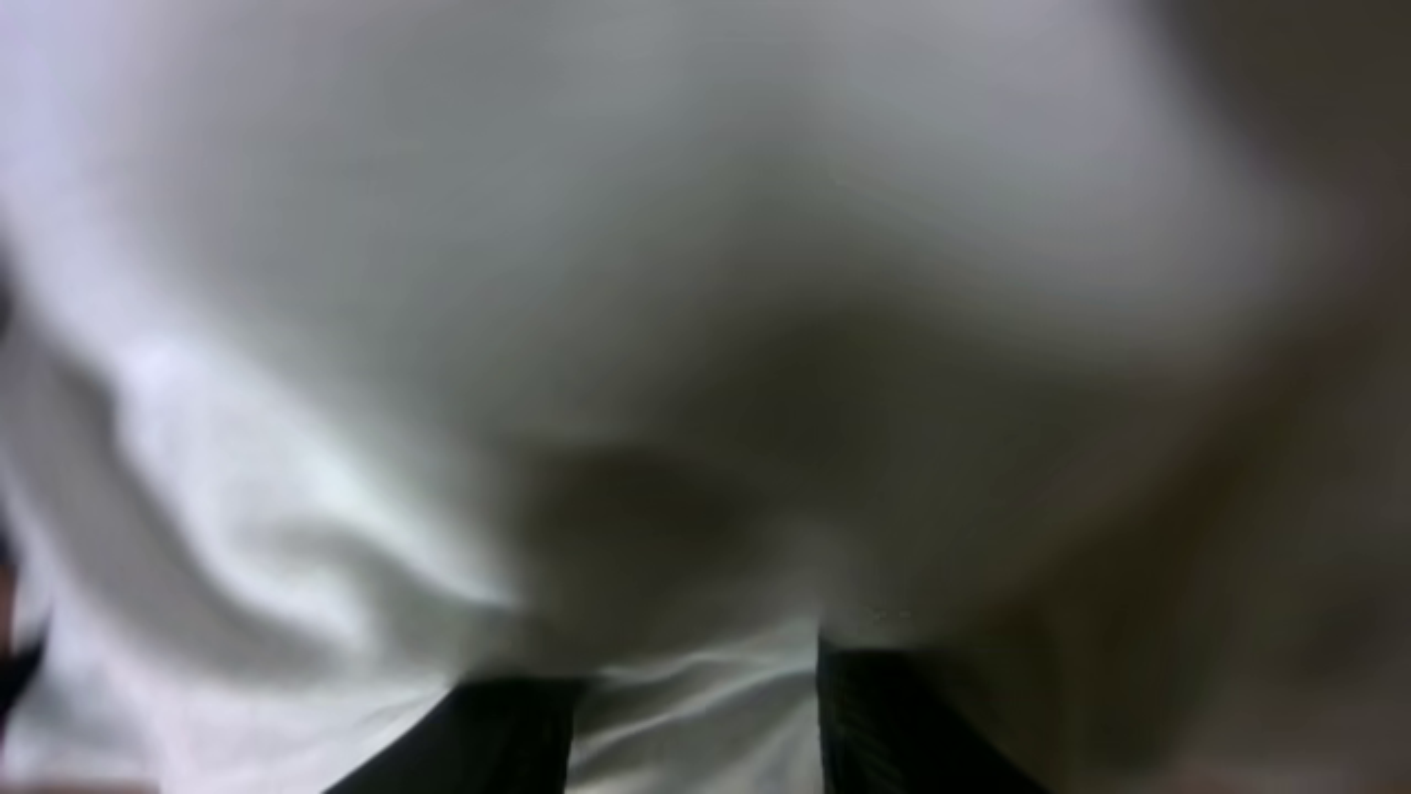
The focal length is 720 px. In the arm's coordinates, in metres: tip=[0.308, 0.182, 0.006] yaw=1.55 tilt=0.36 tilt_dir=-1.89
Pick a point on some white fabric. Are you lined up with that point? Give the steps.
White fabric: at (614, 334)
Spot straight below the gripper: (697, 656)
Offset right in the picture ~ -0.011 m
Offset up in the picture ~ 0.043 m
Picture right, in the arm's axes = (cos(yaw), sin(yaw)) = (cos(1.55), sin(1.55)) = (0.021, 1.000)
Picture up, in the arm's axes = (-sin(yaw), cos(yaw)) = (-1.000, 0.021)
Move = offset right * picture right + offset up * picture up = -0.011 * (0.021, 1.000) + 0.043 * (-1.000, 0.021) = (-0.043, -0.010) m
Target = tip + move = (0.308, 0.182) + (-0.043, -0.010) = (0.265, 0.172) m
Distance to move = sqrt((-0.043)**2 + (-0.010)**2) = 0.044 m
Lined up (within 0.02 m)? 0.044 >= 0.02, so no
